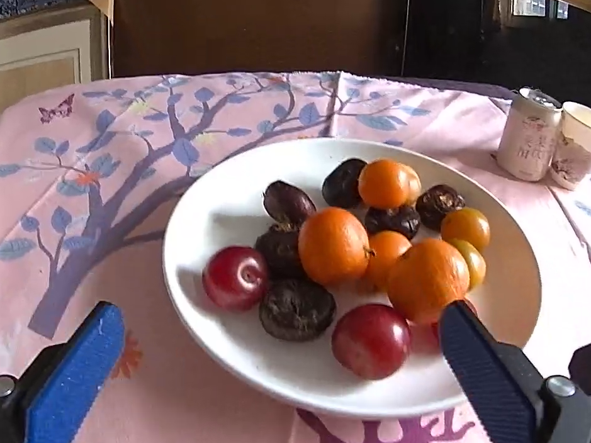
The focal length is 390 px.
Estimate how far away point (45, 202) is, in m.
0.309
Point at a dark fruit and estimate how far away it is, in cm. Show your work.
Location: (298, 310)
Opposite edges: (259, 310), (335, 310)
Apparent size = 335 - 259 = 76 px
Actual size: about 4.1 cm
Distance = focal length * actual size / apparent size = 390 * 4.1 / 76 = 21.0 cm
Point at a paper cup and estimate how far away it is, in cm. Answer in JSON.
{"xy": [585, 131], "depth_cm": 30.6}
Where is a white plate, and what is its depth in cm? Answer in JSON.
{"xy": [218, 213], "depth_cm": 28.1}
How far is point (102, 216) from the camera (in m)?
0.301
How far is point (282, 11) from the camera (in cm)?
101.5
